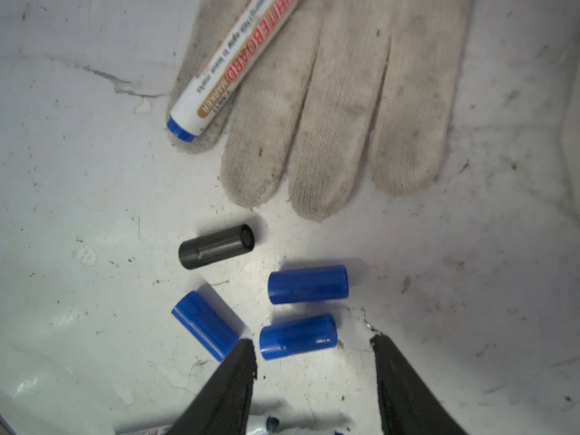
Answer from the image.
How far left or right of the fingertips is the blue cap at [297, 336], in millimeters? 4 millimeters to the left
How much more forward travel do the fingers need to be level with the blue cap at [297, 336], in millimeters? Approximately 12 millimeters
